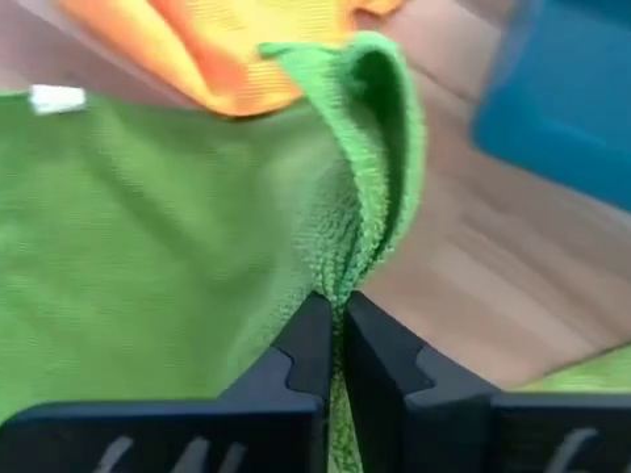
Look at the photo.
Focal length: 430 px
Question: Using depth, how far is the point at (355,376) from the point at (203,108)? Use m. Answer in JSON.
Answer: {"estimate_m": 0.192}

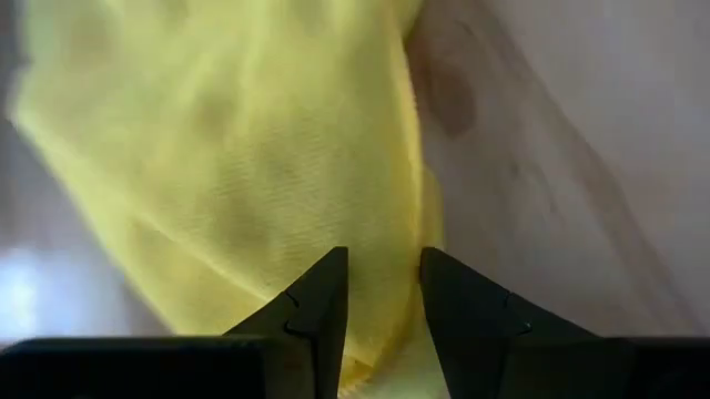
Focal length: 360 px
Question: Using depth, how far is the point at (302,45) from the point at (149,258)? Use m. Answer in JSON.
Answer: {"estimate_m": 0.100}

